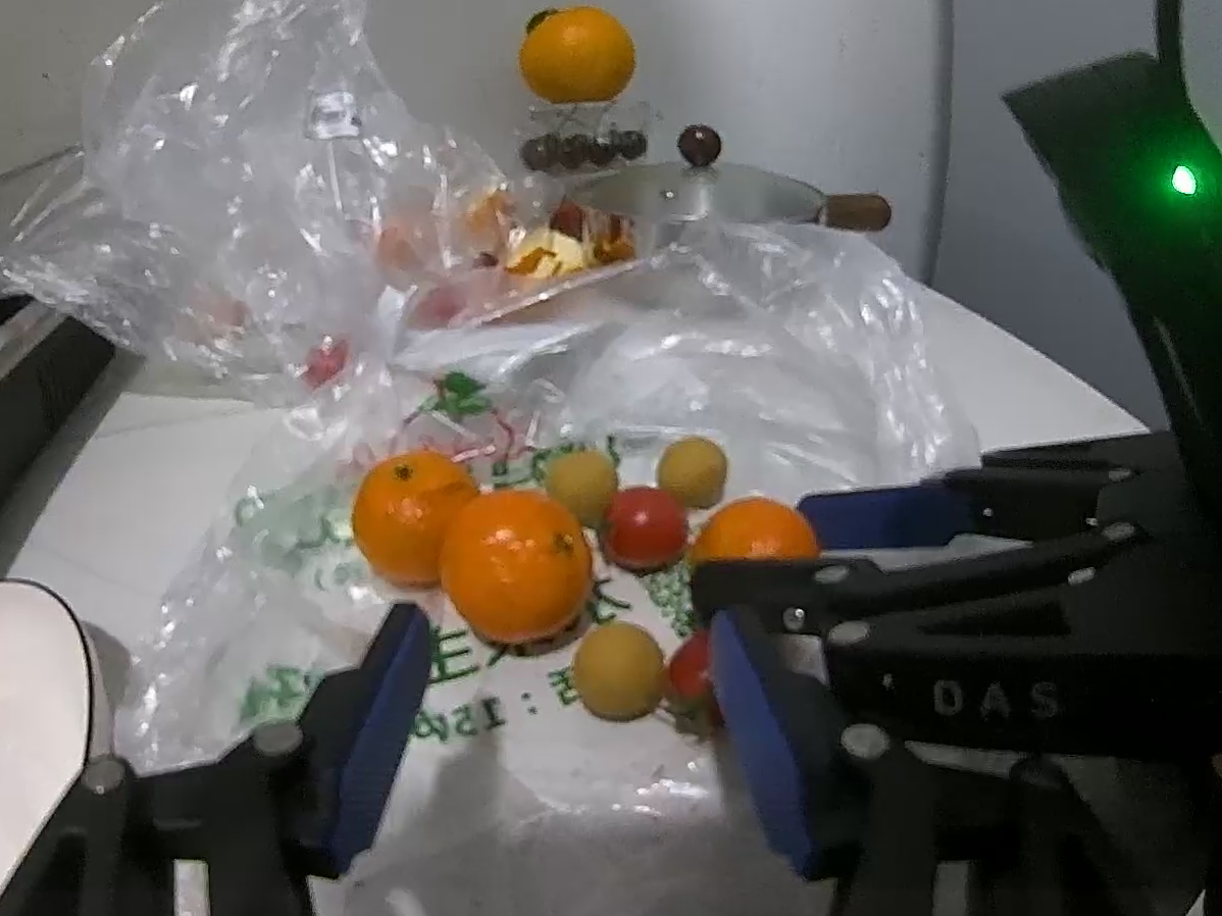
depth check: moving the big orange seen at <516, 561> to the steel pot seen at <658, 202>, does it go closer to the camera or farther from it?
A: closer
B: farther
B

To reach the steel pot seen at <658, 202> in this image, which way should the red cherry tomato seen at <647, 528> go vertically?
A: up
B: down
A

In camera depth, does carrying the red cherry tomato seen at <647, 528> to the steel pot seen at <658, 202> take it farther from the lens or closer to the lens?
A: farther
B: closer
A

